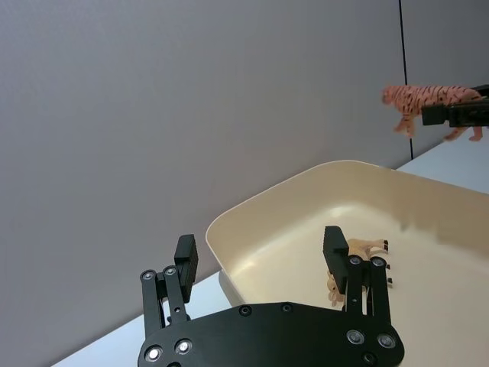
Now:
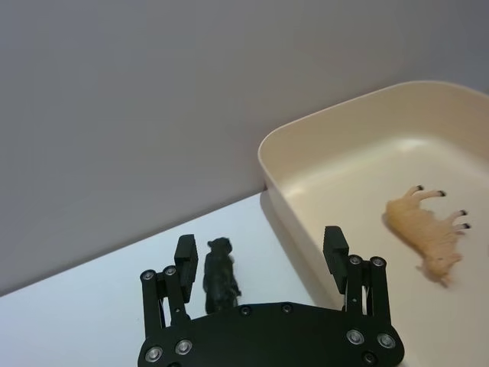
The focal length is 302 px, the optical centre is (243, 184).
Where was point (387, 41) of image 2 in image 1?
[296, 136]
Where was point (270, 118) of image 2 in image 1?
[213, 205]
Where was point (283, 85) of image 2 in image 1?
[219, 178]
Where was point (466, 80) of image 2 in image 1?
[373, 154]
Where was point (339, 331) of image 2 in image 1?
on the gripper
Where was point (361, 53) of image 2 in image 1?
[277, 147]
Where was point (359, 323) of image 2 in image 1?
on the gripper
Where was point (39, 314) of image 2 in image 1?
out of view
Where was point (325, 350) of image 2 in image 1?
on the gripper
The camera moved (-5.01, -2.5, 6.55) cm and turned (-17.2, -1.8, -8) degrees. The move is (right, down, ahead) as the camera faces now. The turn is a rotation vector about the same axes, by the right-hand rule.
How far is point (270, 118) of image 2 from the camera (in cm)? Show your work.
Match in image 1: (213, 205)
Lens distortion: small
With the camera's turn undone = (213, 205) rotated by (17.2, 1.8, 8) degrees = (226, 110)
Parallax in x = 226 - 270 = -44 px
Pixels from centre = 226 - 243 = -17 px
Depth = (focal length * move right - pixels from centre * move ahead) / parallax = (302 * (-5.01) - (-17) * 6.55) / (-44) = (-1513.02 - (-111.35)) / (-44) = -1401.67 / (-44) = 31.9 cm
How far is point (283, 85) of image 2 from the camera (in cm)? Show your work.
Match in image 1: (219, 178)
Lens distortion: small
With the camera's turn undone = (219, 178) rotated by (17.2, 1.8, 8) degrees = (235, 81)
Parallax in x = 235 - 283 = -48 px
Pixels from centre = 235 - 243 = -8 px
Depth = (focal length * move right - pixels from centre * move ahead) / parallax = (302 * (-5.01) - (-8) * 6.55) / (-48) = (-1513.02 - (-52.4)) / (-48) = -1460.62 / (-48) = 30.4 cm
